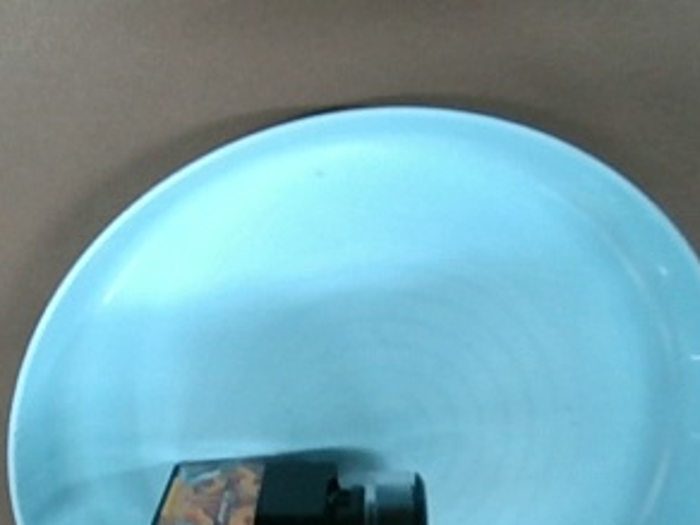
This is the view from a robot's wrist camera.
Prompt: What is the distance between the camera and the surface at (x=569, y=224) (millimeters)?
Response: approx. 231 millimeters

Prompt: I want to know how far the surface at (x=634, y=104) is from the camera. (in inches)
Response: approx. 9.2 inches

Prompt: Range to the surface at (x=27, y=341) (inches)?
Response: approx. 9.1 inches

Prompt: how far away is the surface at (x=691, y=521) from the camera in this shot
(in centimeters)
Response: approx. 25.2 centimeters

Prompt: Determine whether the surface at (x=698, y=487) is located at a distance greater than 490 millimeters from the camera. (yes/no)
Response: no

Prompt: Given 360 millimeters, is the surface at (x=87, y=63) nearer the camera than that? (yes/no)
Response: yes

